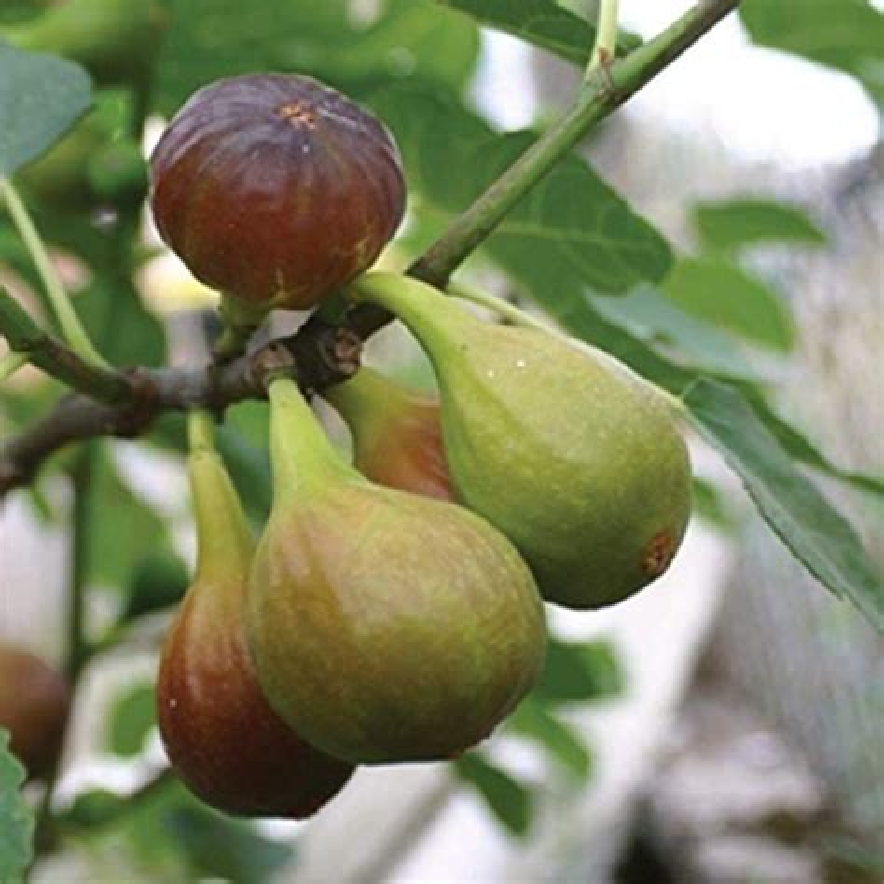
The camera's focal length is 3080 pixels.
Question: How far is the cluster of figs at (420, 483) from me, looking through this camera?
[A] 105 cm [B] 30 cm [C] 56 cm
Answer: [C] 56 cm

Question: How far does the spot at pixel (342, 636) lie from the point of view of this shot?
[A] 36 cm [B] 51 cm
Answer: [B] 51 cm

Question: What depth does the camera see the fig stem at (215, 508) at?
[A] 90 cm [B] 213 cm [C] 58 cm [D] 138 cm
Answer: [C] 58 cm

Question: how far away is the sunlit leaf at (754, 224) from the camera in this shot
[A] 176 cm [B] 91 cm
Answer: [B] 91 cm

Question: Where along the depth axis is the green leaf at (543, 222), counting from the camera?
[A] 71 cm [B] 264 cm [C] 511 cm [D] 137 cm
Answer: [A] 71 cm

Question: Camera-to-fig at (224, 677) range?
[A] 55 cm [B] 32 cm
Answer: [A] 55 cm

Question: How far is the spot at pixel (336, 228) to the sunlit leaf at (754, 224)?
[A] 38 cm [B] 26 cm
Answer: [A] 38 cm

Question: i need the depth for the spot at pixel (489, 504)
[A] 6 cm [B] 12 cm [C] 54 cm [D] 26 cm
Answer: [C] 54 cm

